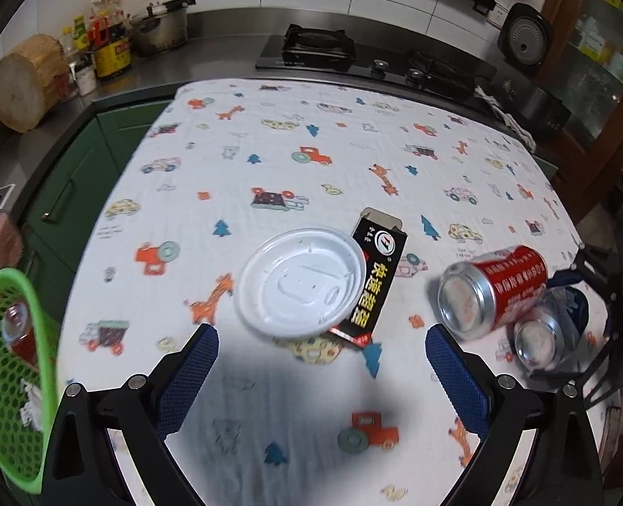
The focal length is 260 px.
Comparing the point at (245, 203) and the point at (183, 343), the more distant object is the point at (245, 203).
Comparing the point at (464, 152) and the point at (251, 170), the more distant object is the point at (464, 152).
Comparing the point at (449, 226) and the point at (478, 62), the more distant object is the point at (478, 62).
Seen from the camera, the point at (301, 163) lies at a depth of 11.2 inches.
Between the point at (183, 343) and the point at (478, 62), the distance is 54.0 inches.
